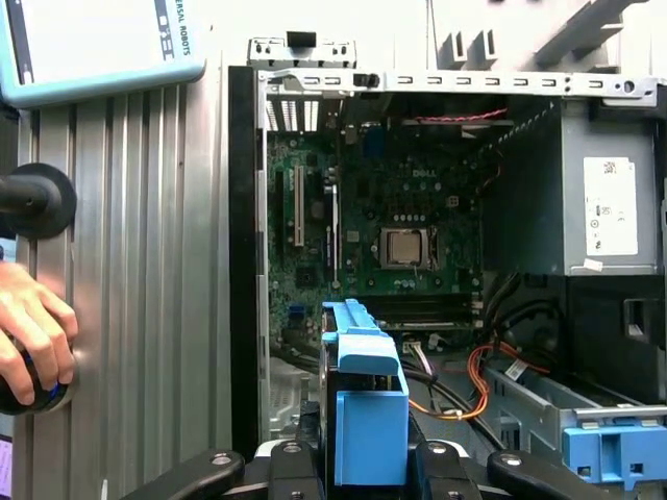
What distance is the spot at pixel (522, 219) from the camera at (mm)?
Estimated at 384 mm.
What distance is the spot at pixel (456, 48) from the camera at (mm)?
Estimated at 453 mm.
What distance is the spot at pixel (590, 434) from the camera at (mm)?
Estimated at 310 mm.
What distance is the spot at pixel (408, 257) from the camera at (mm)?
Estimated at 451 mm.
